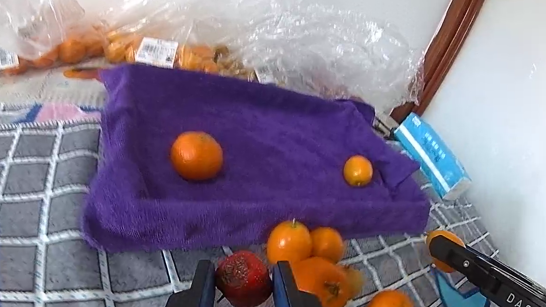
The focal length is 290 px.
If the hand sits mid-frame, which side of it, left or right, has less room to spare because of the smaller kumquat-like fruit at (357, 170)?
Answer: Right.
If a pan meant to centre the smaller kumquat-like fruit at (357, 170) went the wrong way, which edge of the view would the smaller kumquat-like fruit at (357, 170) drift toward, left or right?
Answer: Right.
